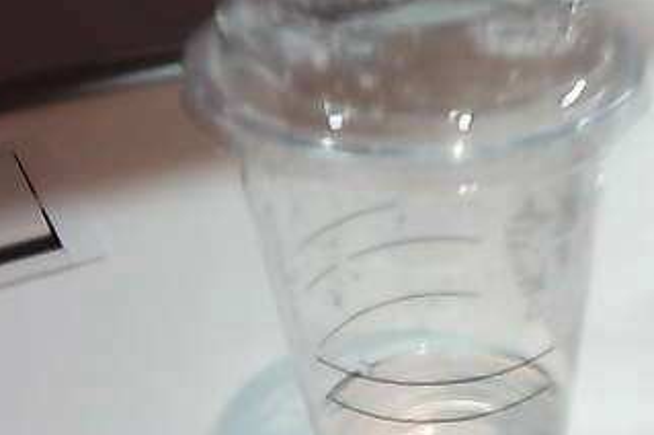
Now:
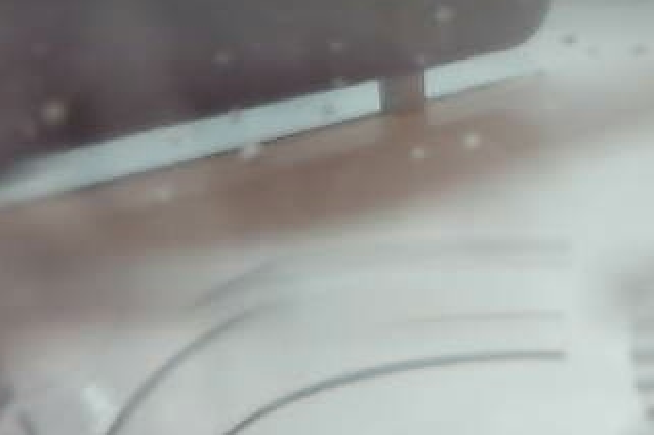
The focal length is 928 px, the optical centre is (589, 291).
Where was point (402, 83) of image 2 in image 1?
out of view
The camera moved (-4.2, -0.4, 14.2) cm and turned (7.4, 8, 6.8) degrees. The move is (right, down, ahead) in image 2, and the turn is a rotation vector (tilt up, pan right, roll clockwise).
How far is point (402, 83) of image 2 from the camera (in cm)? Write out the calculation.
Match in image 1: out of view, so can't triangulate
Depth by eye ≈ 49.6 cm
